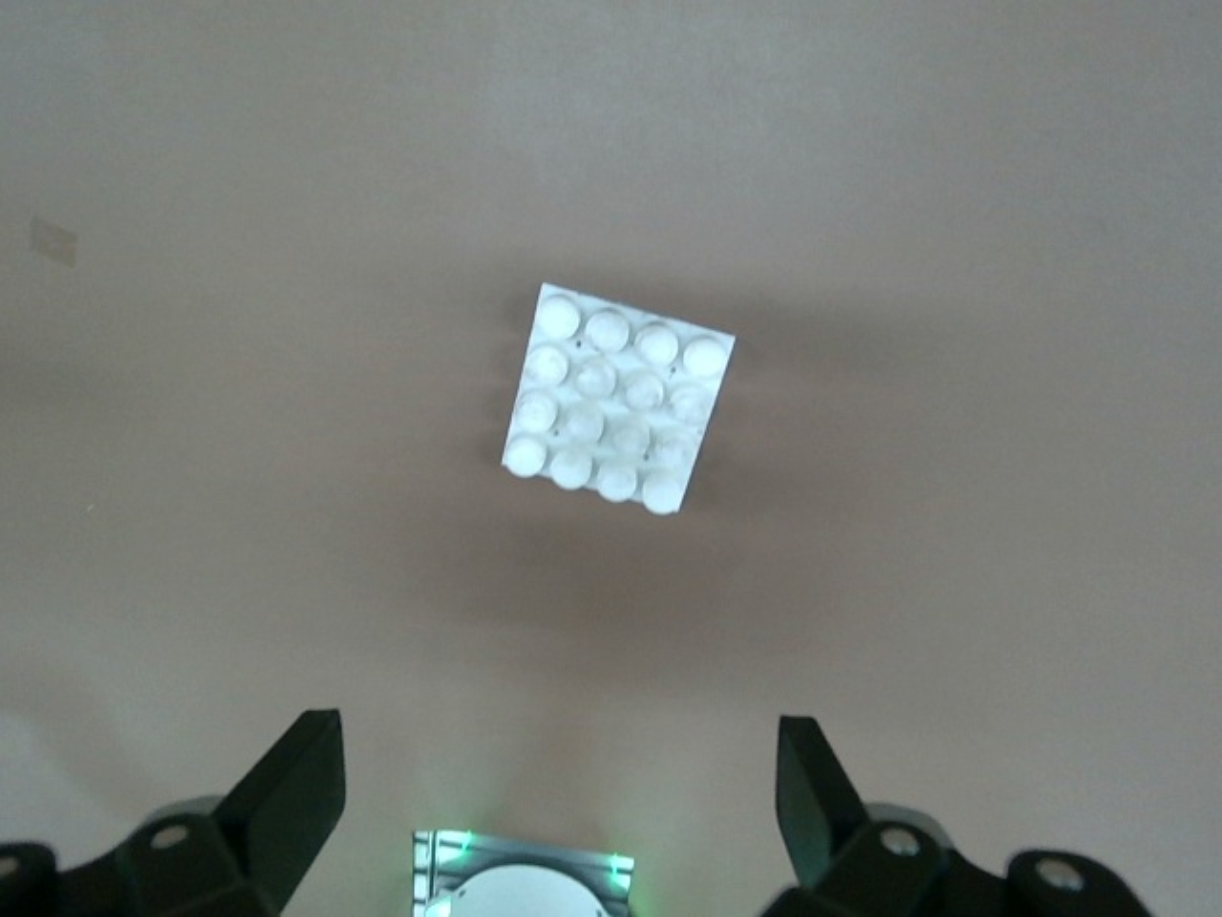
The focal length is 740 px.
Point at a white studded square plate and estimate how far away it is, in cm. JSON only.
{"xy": [621, 381], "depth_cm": 48.1}
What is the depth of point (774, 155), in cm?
43.7
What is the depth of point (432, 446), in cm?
52.0
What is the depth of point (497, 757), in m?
0.618
